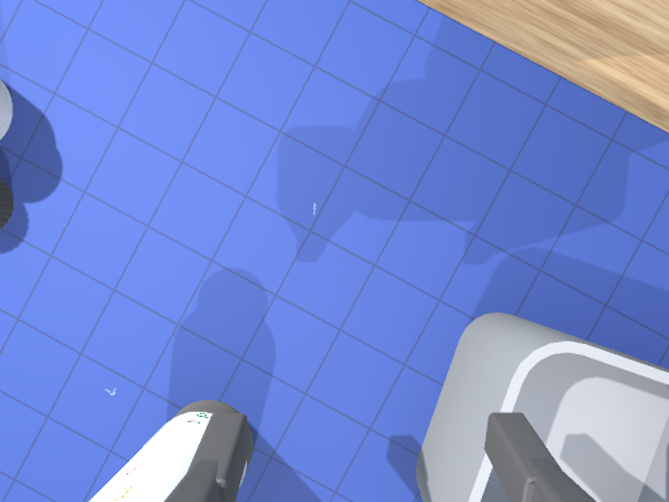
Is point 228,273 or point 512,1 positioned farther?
point 512,1

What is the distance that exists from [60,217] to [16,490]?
14.7cm

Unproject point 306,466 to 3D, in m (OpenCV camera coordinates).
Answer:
(-0.015, 0.113, 0.206)

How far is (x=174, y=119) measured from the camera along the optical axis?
0.206 metres

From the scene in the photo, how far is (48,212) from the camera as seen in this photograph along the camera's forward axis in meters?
0.207

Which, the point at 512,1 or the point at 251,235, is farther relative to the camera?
the point at 512,1

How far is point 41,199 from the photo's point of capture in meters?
0.207

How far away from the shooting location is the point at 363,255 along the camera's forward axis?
205 millimetres

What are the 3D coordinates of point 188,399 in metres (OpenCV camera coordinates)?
(-0.077, 0.078, 0.207)

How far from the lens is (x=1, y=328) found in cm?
20.9

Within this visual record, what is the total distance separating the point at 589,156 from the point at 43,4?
0.296 m

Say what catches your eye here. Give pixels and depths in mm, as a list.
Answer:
- bin (562, 404): 201 mm

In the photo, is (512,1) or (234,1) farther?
(512,1)

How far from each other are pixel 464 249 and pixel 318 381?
10.3 cm

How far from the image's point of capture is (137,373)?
207mm

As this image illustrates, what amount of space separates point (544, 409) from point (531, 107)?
15.5cm

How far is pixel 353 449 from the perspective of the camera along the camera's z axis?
0.675ft

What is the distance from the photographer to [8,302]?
0.683 feet
